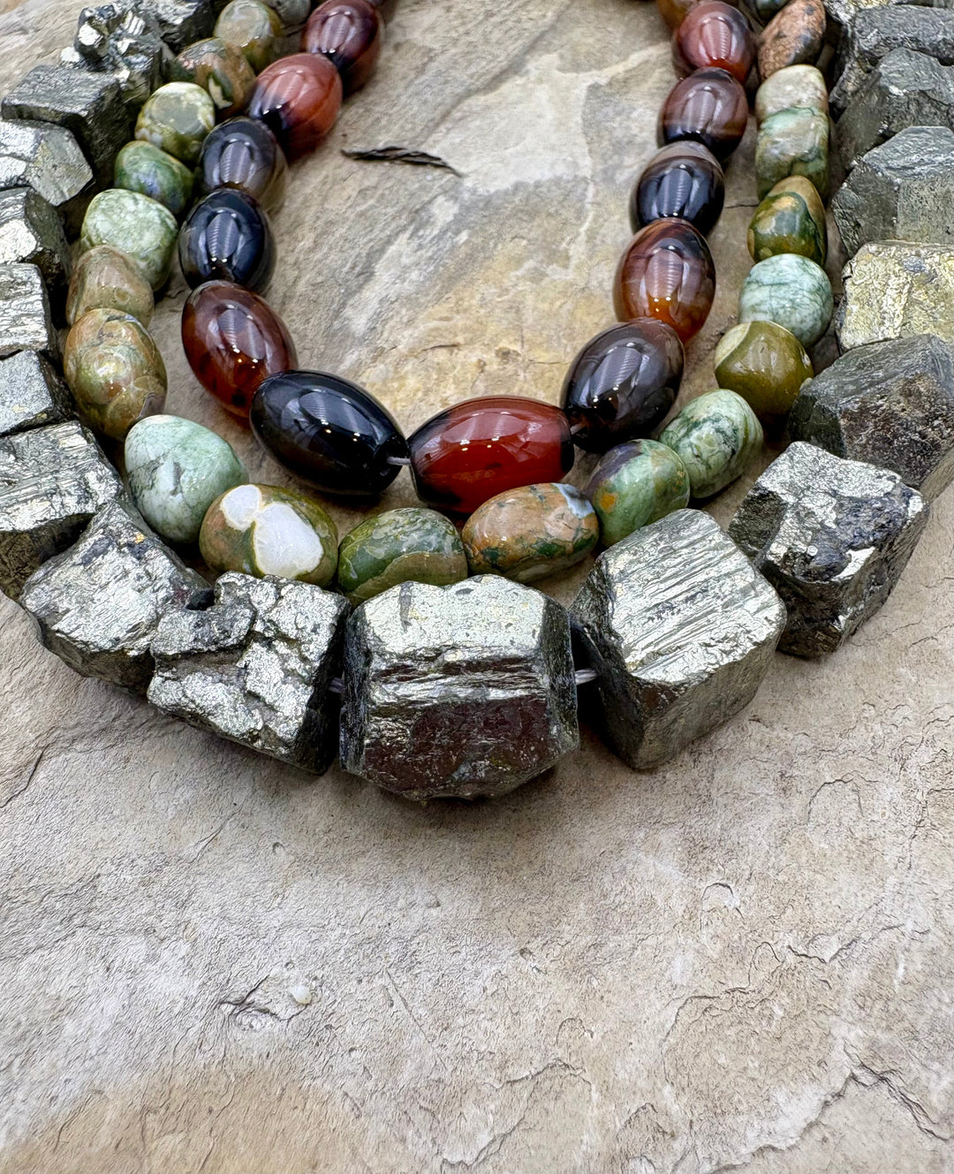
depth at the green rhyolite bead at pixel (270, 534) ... 0.154m
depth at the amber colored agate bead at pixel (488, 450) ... 0.160m
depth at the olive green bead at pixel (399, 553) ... 0.155m
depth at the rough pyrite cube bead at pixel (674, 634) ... 0.142m
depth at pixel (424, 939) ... 0.142m
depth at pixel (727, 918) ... 0.143m
